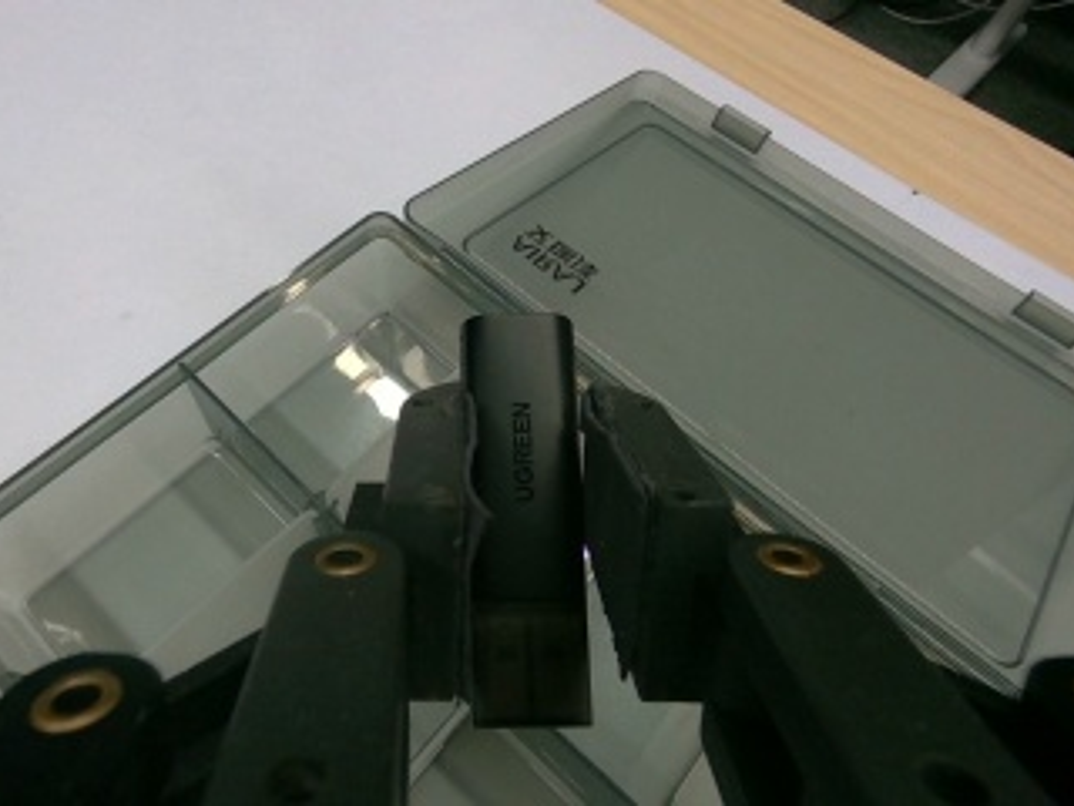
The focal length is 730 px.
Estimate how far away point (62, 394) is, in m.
0.202
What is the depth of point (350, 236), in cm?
18.4
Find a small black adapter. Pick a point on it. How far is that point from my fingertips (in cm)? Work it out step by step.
Where the fingertips would meet: pixel (522, 458), depth ≈ 11.2 cm
Small black adapter: pixel (521, 505), depth ≈ 8.9 cm
Ahead = object depth - fingertip depth = 8.9 - 11.2 = -2.3 cm
Right of the fingertips ≈ -0.2 cm
Down from the fingertips ≈ 0.4 cm
Distance = sqrt(ahead^2 + right^2 + down^2) = sqrt((-2.3)^2 + (-0.2)^2 + 0.4^2) = 2.3 cm
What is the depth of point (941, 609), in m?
0.185
